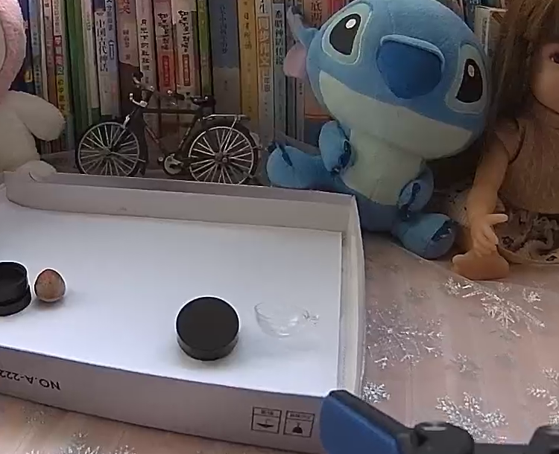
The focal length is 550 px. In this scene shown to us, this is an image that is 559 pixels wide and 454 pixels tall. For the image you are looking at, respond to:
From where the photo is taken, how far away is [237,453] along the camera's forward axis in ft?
0.757

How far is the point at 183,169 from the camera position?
51.5 centimetres

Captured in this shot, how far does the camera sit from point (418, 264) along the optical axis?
0.394 metres

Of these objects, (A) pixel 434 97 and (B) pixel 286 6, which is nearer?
(A) pixel 434 97

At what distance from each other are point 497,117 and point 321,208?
0.517ft

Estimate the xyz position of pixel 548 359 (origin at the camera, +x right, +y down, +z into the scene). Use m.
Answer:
(0.166, 0.075, 0.302)

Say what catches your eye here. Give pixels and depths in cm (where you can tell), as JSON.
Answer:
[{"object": "white tray", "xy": [349, 306], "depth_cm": 30.8}, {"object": "small clear glass dish", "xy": [284, 318]}]

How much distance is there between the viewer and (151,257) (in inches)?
15.04

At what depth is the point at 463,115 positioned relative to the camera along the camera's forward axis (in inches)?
15.38

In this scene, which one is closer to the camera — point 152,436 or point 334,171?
point 152,436

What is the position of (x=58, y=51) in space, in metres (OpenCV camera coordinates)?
(-0.216, -0.182, 0.511)

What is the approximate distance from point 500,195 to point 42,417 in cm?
36.3

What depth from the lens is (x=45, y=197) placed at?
445mm

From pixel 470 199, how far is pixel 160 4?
339 mm

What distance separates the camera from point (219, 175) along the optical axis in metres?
0.511

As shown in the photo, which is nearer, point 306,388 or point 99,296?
point 306,388

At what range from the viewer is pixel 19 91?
46.4 cm

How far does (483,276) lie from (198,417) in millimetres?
241
